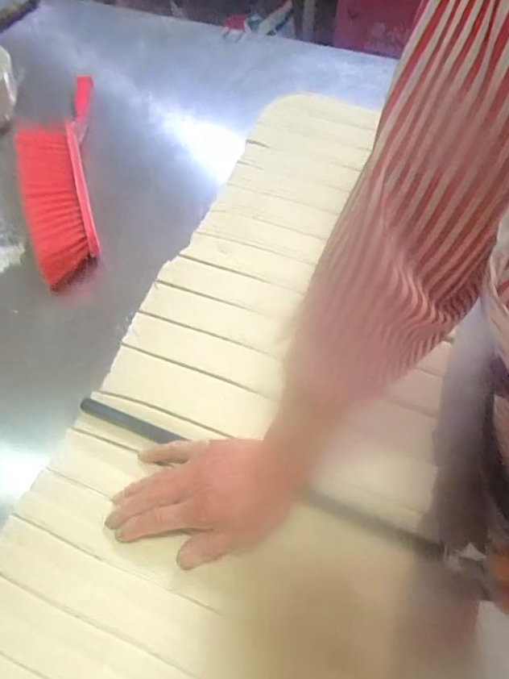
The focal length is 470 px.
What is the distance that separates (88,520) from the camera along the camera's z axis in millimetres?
412

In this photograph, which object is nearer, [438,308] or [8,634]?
[438,308]

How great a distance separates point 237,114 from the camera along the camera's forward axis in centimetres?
90.7

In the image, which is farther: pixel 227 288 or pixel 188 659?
pixel 227 288

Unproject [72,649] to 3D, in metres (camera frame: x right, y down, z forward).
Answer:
(-0.141, 0.240, 0.360)

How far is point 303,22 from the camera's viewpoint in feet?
5.466

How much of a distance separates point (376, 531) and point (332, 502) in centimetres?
4.4

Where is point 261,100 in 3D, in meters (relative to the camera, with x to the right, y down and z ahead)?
(0.013, -0.444, 0.865)

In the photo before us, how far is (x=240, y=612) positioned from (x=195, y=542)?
0.065 meters

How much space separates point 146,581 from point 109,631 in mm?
44

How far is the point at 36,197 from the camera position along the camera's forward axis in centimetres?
55.8

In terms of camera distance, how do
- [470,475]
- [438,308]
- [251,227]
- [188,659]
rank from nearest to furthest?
[438,308]
[188,659]
[470,475]
[251,227]

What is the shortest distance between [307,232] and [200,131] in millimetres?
483

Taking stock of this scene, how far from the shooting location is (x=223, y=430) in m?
0.466

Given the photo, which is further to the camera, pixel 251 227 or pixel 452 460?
pixel 251 227

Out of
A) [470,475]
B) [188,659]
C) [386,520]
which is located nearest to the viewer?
[188,659]

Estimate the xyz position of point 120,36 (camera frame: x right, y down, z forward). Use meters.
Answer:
(-0.265, -0.598, 0.920)

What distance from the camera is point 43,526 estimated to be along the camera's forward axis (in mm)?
409

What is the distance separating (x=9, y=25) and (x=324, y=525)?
1025 mm

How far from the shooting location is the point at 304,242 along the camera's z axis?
22.78 inches

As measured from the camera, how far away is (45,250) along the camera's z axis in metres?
0.536

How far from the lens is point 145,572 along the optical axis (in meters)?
0.391

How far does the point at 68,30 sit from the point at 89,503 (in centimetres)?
91.7
